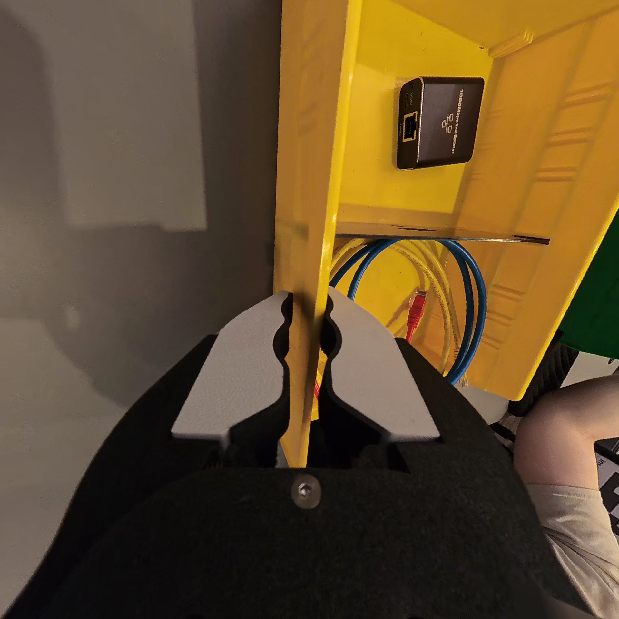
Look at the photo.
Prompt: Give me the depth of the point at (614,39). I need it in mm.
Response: 156 millimetres

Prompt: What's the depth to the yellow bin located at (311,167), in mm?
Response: 111 millimetres

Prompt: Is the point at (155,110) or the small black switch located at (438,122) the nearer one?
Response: The point at (155,110)

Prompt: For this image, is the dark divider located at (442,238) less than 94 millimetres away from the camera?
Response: No

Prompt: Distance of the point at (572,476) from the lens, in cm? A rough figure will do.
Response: 42 centimetres

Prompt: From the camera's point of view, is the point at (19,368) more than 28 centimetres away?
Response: No

